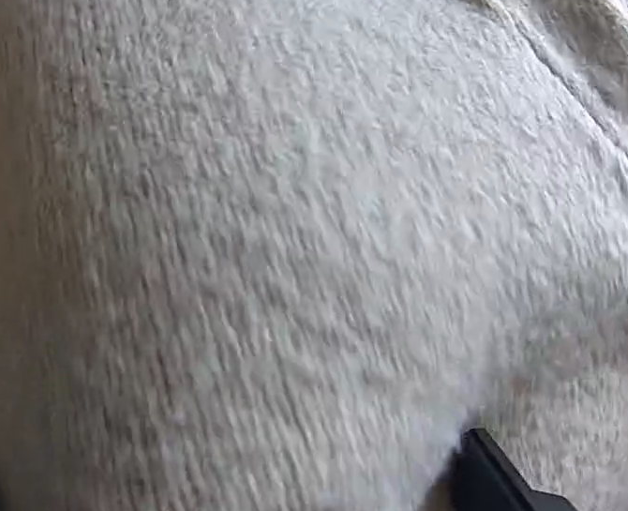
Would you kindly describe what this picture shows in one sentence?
A close-up, slightly blurry view of soft, light grey fabric with a seam or fold at the upper right and part of a black object at the lower right.
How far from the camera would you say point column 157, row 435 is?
8.7 cm
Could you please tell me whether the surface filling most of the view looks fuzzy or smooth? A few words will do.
Fuzzy and textured
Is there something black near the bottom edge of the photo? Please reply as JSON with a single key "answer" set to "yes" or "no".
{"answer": "yes"}
